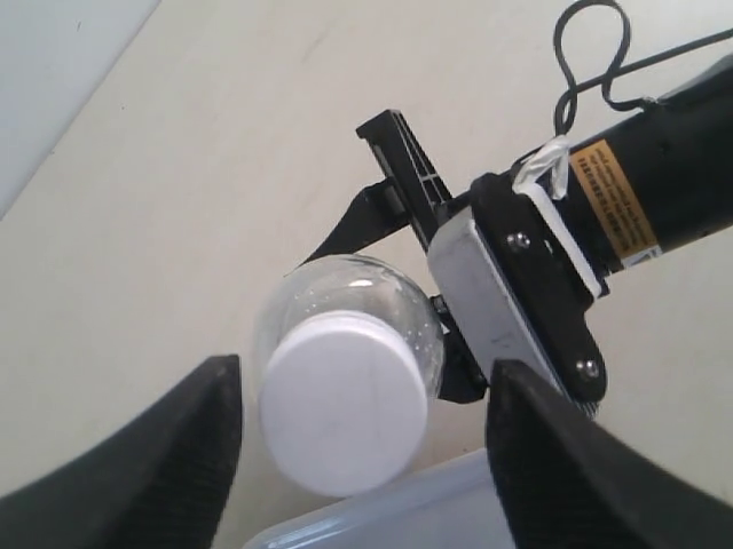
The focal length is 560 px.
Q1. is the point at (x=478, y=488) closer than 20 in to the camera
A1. yes

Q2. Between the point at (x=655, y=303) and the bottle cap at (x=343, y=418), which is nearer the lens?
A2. I'd say the bottle cap at (x=343, y=418).

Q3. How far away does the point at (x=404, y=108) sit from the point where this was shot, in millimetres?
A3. 402 mm or so.

